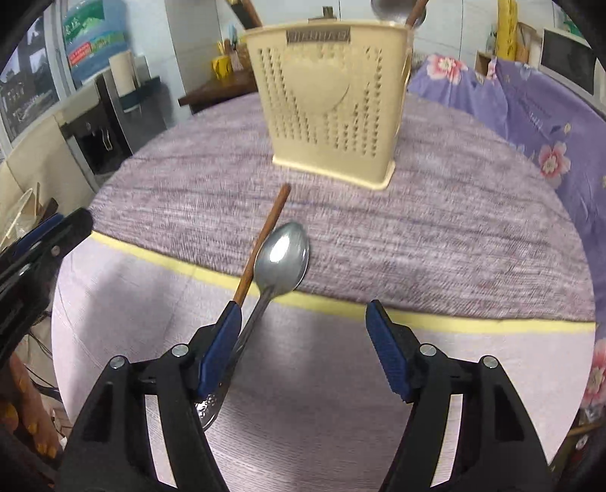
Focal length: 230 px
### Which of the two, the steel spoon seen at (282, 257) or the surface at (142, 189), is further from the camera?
the surface at (142, 189)

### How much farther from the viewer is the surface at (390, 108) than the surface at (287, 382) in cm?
2.8 cm

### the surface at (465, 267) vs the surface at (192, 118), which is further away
the surface at (192, 118)

